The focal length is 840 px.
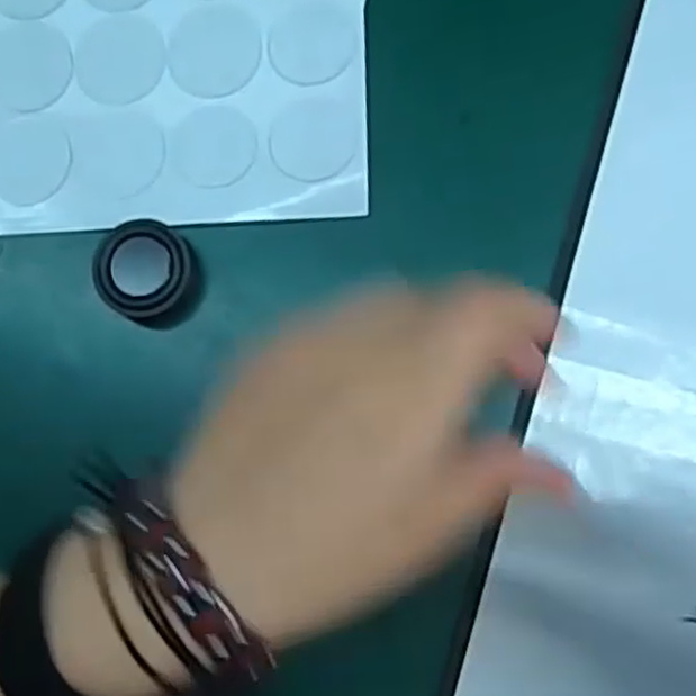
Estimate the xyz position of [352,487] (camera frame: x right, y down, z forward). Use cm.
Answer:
(0.0, 3.5, 21.6)

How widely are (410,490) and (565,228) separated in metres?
0.16

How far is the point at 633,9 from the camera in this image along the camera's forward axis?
1.134ft

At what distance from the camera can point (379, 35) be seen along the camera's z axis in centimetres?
34.5

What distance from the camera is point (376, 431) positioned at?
0.22 m

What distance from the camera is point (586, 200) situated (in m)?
0.34

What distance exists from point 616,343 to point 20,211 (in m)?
0.25

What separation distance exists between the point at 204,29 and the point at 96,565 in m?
0.23

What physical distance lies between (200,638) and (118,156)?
21.4 centimetres

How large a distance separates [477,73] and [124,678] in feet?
0.84

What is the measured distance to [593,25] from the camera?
13.52 inches

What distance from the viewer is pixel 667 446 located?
33.1 cm

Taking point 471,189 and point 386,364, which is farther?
point 471,189

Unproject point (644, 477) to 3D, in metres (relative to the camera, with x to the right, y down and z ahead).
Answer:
(0.108, 0.048, 0.328)

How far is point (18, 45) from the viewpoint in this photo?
1.142 ft

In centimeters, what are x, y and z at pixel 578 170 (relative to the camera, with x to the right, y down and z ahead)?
(8.8, -6.9, 34.1)

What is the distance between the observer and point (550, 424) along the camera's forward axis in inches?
13.05

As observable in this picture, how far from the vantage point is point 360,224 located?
0.34 metres

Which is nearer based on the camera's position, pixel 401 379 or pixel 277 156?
pixel 401 379

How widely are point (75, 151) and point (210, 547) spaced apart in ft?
0.67

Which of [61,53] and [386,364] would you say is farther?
[61,53]
